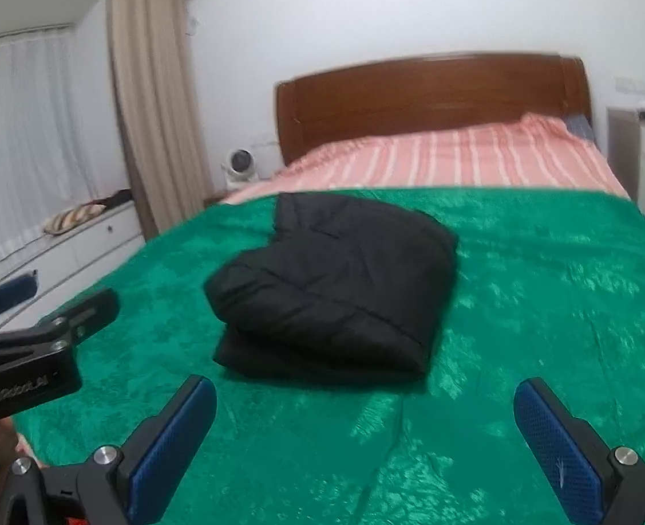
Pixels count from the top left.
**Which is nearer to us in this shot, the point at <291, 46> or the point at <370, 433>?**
point at <370, 433>

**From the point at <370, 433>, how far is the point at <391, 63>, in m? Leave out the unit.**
1.84

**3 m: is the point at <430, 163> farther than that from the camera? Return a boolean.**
False

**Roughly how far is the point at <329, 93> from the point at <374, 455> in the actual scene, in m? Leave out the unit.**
1.92

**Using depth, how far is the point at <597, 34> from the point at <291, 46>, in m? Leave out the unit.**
1.75

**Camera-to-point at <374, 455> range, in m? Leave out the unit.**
0.28

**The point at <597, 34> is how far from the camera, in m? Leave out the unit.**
1.14

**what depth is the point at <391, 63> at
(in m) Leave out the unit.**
1.65

